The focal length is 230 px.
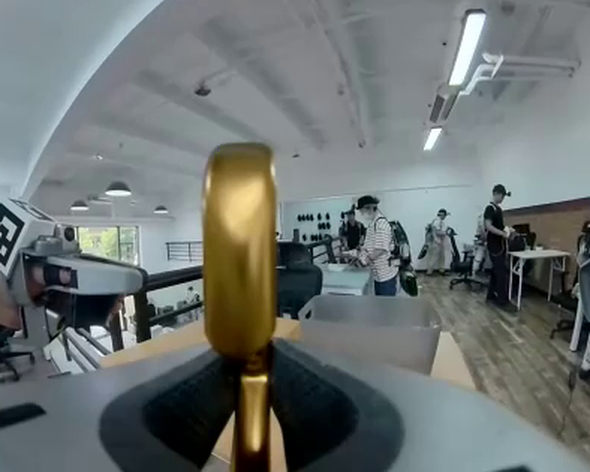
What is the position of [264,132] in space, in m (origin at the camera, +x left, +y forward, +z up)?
(0.703, 5.259, 2.565)

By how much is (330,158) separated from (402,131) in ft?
7.09

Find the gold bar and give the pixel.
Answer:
(240, 241)

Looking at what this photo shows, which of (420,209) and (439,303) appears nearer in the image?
(439,303)

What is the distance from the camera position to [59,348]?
1360 millimetres

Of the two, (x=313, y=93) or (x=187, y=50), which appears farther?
(x=313, y=93)

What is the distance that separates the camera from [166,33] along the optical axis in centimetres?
72.9

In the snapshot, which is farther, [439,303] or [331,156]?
[331,156]

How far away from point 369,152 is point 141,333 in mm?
6434

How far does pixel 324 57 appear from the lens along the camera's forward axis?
106.75 inches

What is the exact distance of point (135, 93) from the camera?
277.9 centimetres

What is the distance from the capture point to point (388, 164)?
577.9 centimetres

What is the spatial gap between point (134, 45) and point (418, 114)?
16.491 ft

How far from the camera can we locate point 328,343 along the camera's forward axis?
21.77 inches

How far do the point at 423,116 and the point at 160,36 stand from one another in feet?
16.38

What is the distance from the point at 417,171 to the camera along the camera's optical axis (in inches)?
214.33

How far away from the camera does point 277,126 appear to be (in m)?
4.98

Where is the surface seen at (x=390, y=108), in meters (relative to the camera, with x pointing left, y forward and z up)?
(-1.939, 4.053, 2.462)
